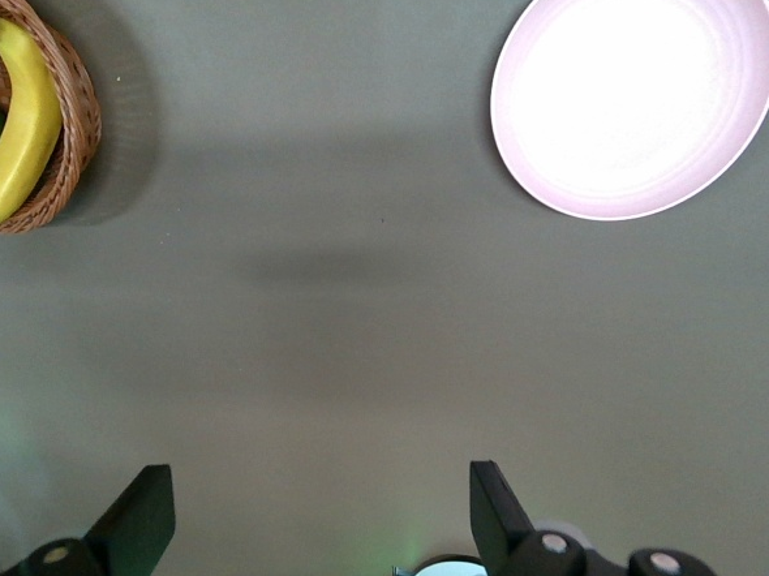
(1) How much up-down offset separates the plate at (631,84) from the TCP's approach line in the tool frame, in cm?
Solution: 19.0cm up
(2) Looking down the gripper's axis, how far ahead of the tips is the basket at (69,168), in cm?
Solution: around 30.9cm
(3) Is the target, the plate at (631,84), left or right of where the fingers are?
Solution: right
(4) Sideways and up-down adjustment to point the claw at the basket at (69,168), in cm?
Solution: 24.4cm left / 13.3cm up
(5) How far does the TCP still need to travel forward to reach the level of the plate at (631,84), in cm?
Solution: around 24.6cm
